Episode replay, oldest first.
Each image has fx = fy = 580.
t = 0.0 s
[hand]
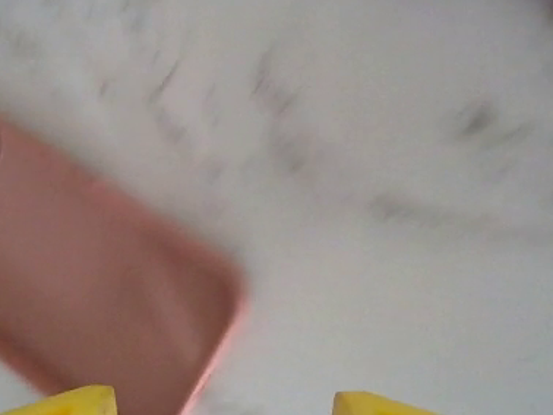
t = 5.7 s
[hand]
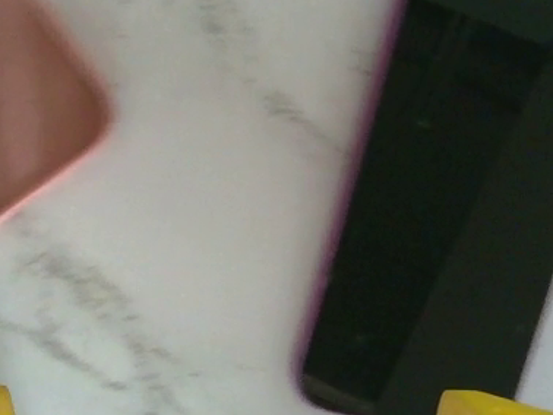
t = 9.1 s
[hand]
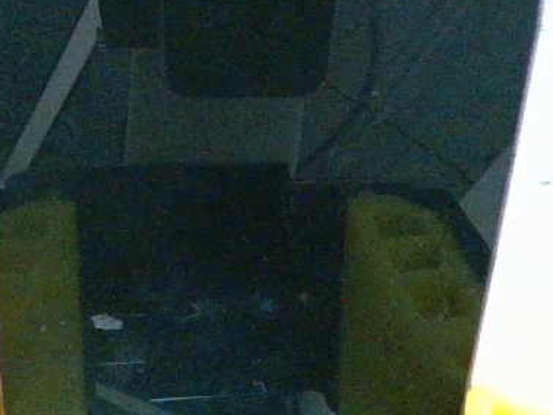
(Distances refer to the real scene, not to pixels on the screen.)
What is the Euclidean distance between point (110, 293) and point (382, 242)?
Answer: about 0.04 m
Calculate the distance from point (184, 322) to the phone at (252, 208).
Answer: about 0.02 m
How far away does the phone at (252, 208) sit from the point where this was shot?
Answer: about 0.08 m
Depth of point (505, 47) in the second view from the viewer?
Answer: about 0.17 m
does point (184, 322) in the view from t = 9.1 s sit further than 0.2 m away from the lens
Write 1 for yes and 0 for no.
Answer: 0
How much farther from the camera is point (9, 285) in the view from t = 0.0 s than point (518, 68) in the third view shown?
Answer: 0.13 m
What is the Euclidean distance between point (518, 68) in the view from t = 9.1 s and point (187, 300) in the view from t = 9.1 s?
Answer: about 0.05 m
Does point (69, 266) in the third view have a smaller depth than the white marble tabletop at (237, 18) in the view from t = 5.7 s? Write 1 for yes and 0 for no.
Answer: 1
